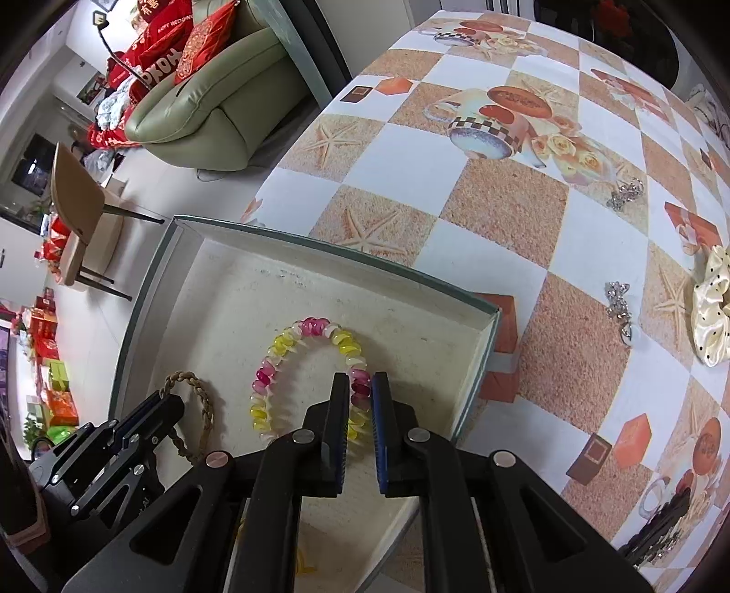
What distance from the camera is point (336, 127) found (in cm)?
18.3

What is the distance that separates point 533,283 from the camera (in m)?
0.12

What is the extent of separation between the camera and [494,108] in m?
0.15

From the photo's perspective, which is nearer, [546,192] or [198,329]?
[546,192]

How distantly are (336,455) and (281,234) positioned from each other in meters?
0.10

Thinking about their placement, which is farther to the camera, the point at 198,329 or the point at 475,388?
the point at 198,329

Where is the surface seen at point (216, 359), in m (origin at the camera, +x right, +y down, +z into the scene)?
(-0.091, 0.031, 0.162)

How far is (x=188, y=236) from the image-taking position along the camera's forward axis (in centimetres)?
17.8

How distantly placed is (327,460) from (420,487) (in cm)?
2.7

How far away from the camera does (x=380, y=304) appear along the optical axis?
0.14 m

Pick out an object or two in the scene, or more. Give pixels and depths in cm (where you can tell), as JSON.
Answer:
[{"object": "shallow grey-green box", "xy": [319, 247], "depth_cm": 12.4}, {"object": "checkered tablecloth", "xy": [502, 205], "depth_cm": 13.5}, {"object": "cream scrunchie", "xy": [712, 301]}, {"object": "black clip", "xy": [662, 534]}]

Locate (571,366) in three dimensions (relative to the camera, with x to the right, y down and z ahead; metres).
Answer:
(0.106, 0.027, 0.108)

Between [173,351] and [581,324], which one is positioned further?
[173,351]

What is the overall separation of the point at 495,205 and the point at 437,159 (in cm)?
4.8

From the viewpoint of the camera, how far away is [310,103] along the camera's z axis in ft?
3.36

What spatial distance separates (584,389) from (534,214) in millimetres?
98

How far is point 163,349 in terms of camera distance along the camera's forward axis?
7.17 inches

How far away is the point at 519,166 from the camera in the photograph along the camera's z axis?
13.6cm
